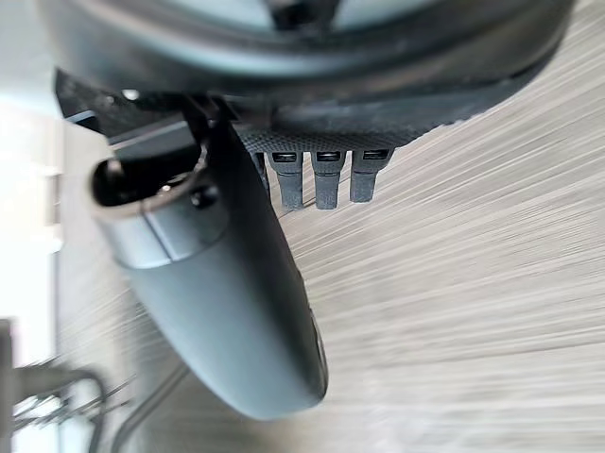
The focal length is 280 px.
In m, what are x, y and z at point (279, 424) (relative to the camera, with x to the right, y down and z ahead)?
(-0.076, 0.559, 0.814)

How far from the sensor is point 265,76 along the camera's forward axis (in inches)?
1.75

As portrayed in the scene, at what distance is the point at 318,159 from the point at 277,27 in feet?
0.318

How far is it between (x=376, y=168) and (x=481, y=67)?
96mm

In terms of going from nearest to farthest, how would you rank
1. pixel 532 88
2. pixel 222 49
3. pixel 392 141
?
pixel 222 49
pixel 392 141
pixel 532 88

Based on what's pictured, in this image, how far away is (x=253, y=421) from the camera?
2.866 feet

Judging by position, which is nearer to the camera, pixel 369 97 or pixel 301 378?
pixel 369 97

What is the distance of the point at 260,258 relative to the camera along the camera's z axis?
58 millimetres

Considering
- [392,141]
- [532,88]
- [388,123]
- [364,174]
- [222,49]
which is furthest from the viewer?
[532,88]

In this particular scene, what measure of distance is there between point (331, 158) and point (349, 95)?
8.2cm

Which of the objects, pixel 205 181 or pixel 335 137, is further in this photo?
pixel 335 137

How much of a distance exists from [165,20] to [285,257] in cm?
4.7

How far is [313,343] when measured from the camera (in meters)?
0.075

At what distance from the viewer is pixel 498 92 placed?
5.3 cm

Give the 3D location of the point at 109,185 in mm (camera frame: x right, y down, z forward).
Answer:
(-35, -8, 50)

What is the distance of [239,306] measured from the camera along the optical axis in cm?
5.6

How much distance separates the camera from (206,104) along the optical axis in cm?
5.5

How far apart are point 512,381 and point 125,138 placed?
0.666 meters

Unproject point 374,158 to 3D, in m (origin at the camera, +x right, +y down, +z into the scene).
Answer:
(0.031, -0.033, 0.130)

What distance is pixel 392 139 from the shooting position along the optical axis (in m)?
0.091

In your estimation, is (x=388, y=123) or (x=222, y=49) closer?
(x=222, y=49)

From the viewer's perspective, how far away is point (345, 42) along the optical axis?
0.041 metres
